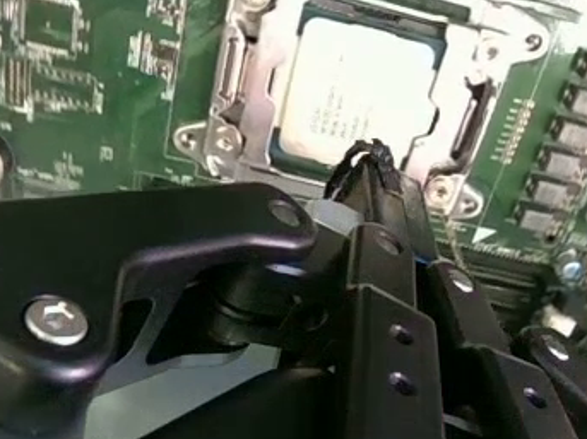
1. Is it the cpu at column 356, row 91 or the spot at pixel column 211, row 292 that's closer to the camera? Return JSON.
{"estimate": "spot at pixel column 211, row 292"}
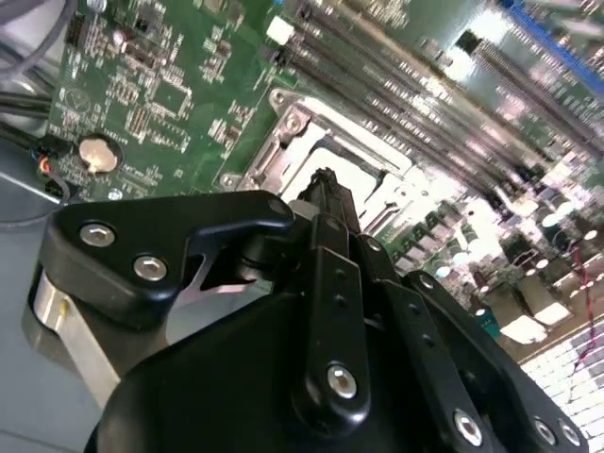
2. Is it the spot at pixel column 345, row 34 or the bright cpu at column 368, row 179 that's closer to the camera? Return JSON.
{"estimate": "spot at pixel column 345, row 34"}
